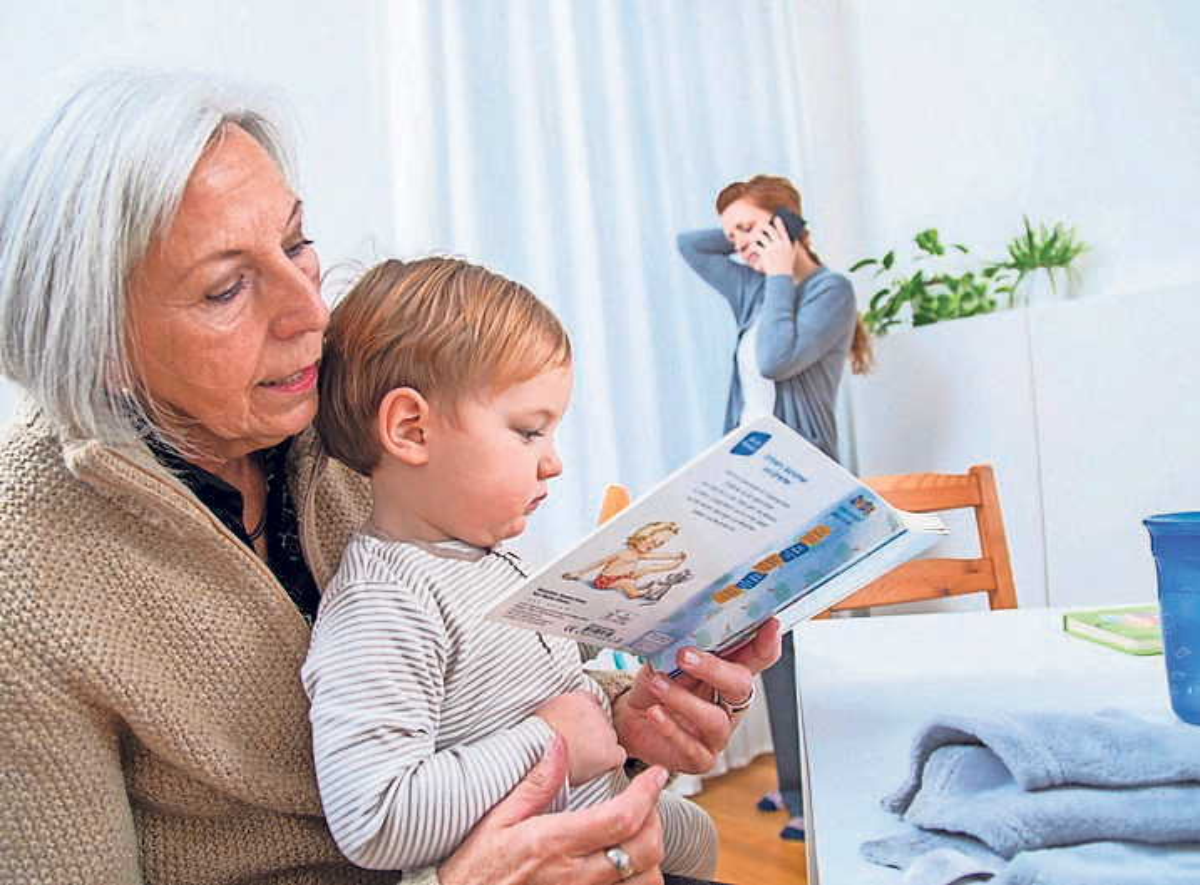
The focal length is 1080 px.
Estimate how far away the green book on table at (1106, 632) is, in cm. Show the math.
Endpoints: (1062, 628), (1161, 628)
Actual size ≈ 10.7 cm
Size in pixels = 1161 - 1062 = 99 px
Distance from the camera = focal length × actual size / size in pixels = 1080 × 10.7 / 99 = 116.7 cm
